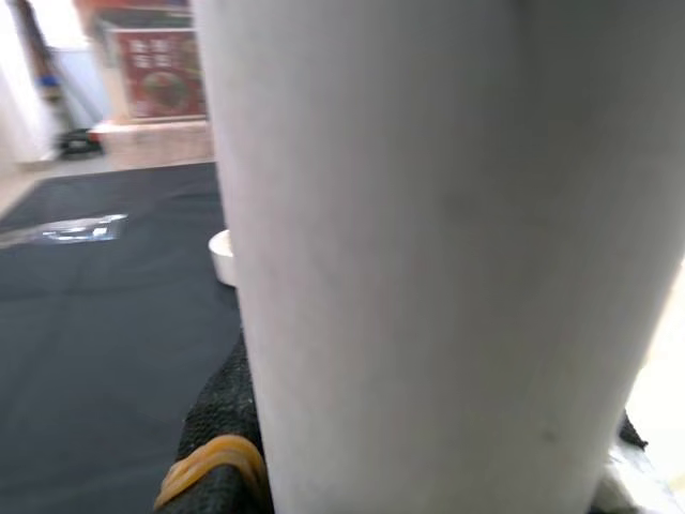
- depth of pixel x=295, y=120 (mm): 45
- pixel x=186, y=265 to pixel x=105, y=454 straight line (mm): 224
- pixel x=105, y=454 z-depth (mm): 268
- pixel x=664, y=198 camera distance (mm): 45
- depth to pixel x=186, y=265 (mm): 460
- pixel x=253, y=474 observed depth (mm): 66
- depth order pixel x=60, y=382 vs pixel x=499, y=189 - farther: pixel x=60, y=382
- distance pixel x=60, y=382 to pixel x=295, y=120 (mm): 359
